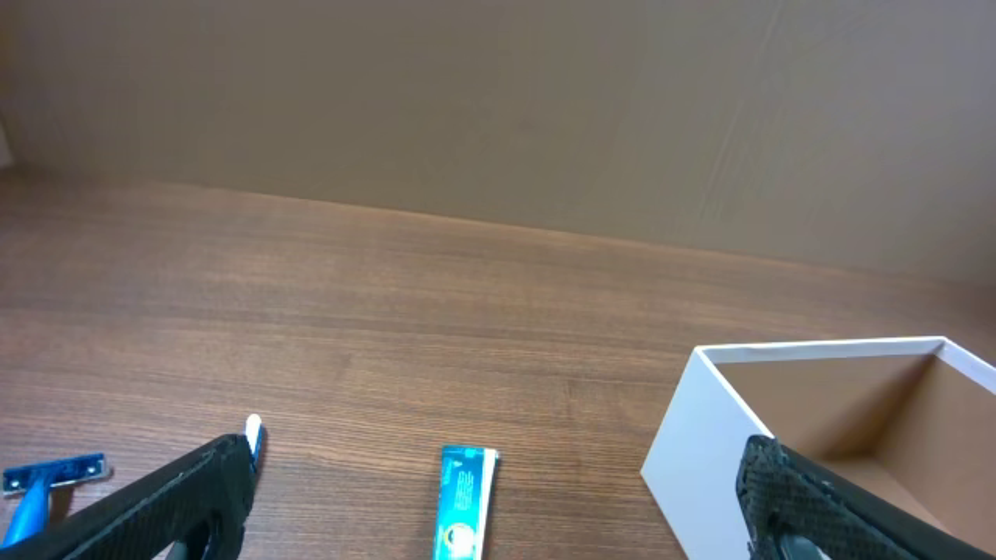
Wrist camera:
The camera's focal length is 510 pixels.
Compute the lateral displacement of the teal toothpaste tube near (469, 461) from the center of the fingertips. Give it in cm.
left by 1.7 centimeters

In the approach direction, what's the distance between the fingertips and the teal toothpaste tube?
A. 22.3 centimeters
B. 14.7 centimeters
C. 33.8 centimeters
B. 14.7 centimeters

vertical distance from gripper axis to the teal toothpaste tube (end-effector frame)?
A. down by 15.1 centimeters
B. up by 15.1 centimeters
A. down by 15.1 centimeters

